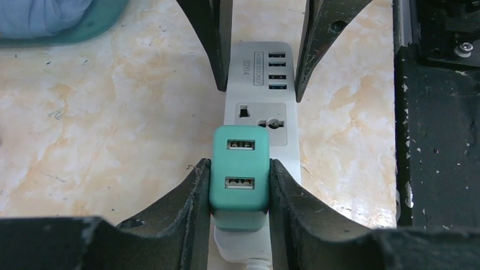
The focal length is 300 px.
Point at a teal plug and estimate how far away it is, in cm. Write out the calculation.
Location: (240, 163)
Edges: (237, 230), (241, 125)
Apparent size = √((241 − 237)² + (230 − 125)²) = 105 px
True size ≈ 4.9 cm
Distance = focal length × true size / apparent size = 300 × 4.9 / 105 = 14.0 cm
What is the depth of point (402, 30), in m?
0.28
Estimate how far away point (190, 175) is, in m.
0.12
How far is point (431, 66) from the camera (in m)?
0.26
